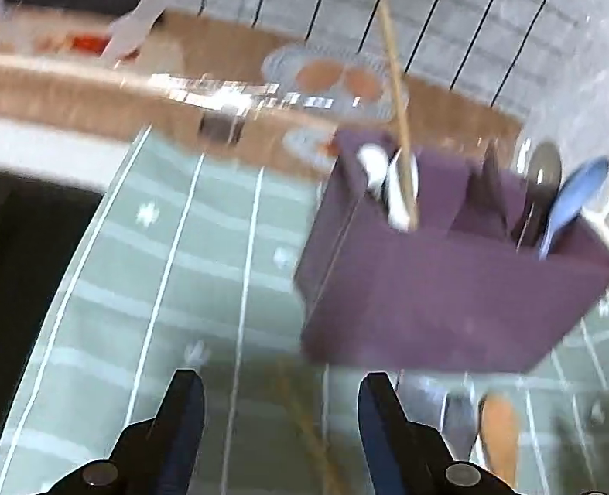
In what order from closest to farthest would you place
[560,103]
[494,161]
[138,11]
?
[494,161] < [138,11] < [560,103]

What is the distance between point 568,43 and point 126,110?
1.197 feet

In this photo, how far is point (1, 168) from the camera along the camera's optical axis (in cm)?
29.6

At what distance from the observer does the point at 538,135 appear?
1.250 ft

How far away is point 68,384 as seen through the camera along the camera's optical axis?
0.200 meters

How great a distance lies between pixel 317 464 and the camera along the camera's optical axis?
8.62 inches

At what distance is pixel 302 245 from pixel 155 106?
0.521 ft

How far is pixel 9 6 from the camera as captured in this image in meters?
0.292

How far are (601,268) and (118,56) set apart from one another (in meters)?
0.368

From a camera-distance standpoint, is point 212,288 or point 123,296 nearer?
point 123,296

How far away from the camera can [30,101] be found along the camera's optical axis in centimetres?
33.6

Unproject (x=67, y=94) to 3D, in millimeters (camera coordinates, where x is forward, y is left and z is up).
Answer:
(337, 190, 125)

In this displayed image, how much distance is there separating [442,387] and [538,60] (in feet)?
0.878

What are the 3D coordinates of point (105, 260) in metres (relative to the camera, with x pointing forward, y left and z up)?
(0.262, 0.116, -0.007)

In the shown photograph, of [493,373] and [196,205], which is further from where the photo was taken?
[196,205]

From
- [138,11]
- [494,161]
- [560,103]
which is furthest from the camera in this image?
[560,103]

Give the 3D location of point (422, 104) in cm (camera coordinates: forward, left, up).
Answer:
(36.5, -9.6, 11.5)

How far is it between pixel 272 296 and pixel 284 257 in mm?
39

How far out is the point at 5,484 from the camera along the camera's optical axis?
15.1cm

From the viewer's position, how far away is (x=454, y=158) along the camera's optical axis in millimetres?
282

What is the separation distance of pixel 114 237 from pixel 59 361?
9.4 cm

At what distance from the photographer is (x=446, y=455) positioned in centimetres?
8.4

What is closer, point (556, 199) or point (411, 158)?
point (411, 158)
